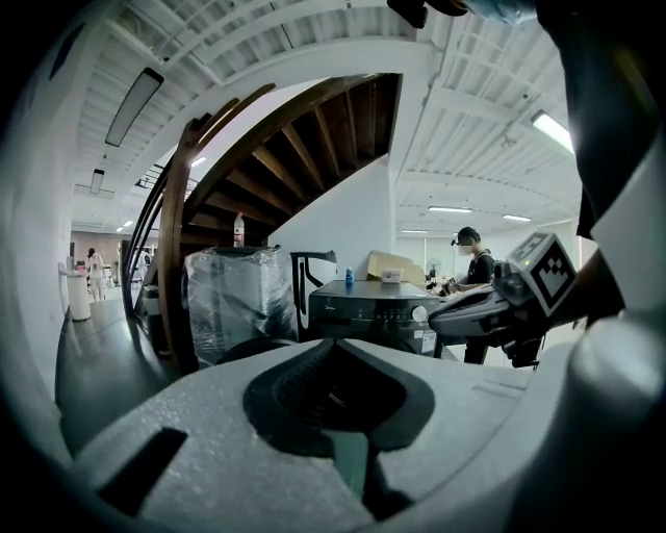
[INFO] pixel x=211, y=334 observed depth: 2.5ft
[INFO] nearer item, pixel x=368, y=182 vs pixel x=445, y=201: Pixel x=368, y=182
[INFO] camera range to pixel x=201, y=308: 2.6ft
